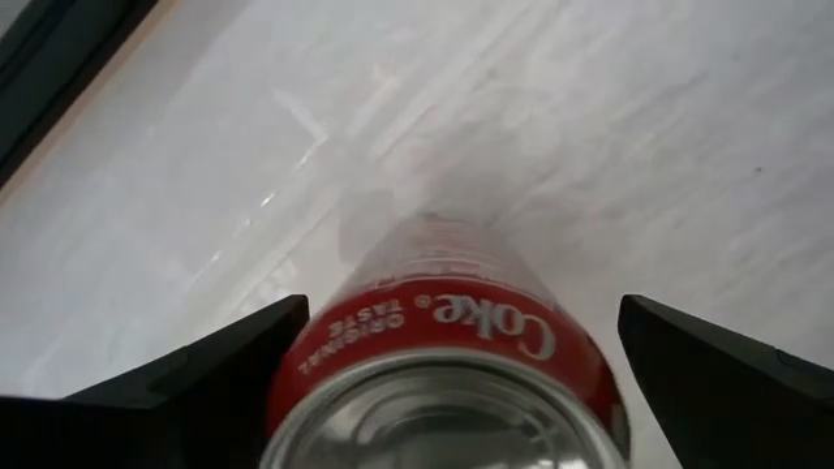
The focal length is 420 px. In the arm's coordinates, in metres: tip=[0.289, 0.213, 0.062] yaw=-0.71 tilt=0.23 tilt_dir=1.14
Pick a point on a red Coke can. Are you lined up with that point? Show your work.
Red Coke can: pixel (443, 325)
Spot straight below the gripper: (459, 312)
Error right in the picture ≈ -0.003 m
Error up in the picture ≈ 0.012 m (measured parallel to the ground, though from here the point appears below the landing spot)
Picture right, in the arm's axes = (cos(yaw), sin(yaw)) = (cos(-0.71), sin(-0.71)) = (0.758, -0.652)
Picture up, in the arm's axes = (-sin(yaw), cos(yaw)) = (0.652, 0.758)
Move = error right * picture right + error up * picture up = -0.003 * (0.758, -0.652) + 0.012 * (0.652, 0.758) = (0.006, 0.011) m
Target = tip + move = (0.289, 0.213) + (0.006, 0.011) = (0.295, 0.224) m
Distance to move = sqrt(0.006^2 + 0.011^2) = 0.013 m
Lined up (within 0.02 m)? 0.013 < 0.02, so yes
